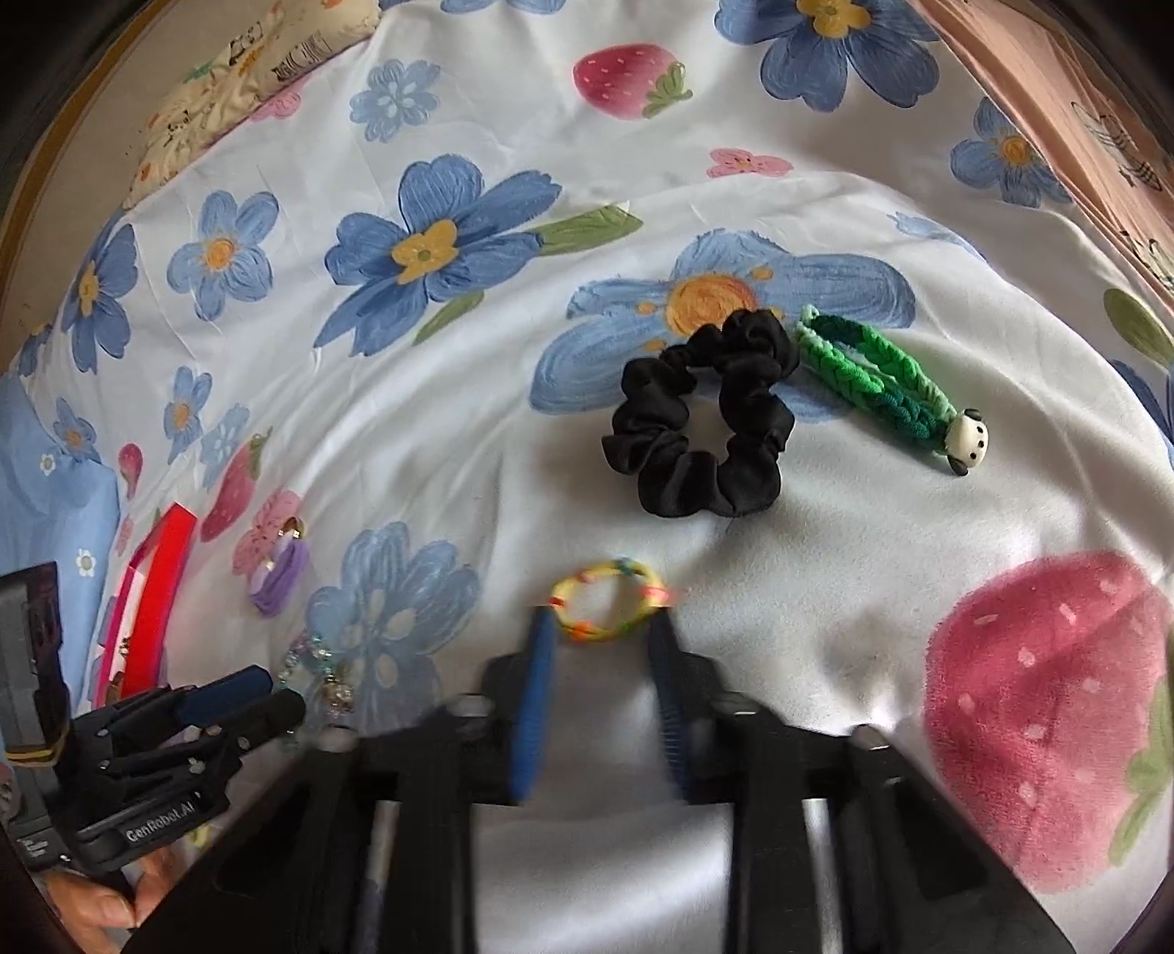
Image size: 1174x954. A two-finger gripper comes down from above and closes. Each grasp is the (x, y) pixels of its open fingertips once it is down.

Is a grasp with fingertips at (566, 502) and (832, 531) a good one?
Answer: No

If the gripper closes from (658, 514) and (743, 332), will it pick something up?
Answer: No

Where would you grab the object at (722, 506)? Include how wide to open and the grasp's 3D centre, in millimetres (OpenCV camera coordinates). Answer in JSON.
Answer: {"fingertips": [[605, 404], [828, 417]], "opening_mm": 82, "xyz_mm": [39, -32, 149]}

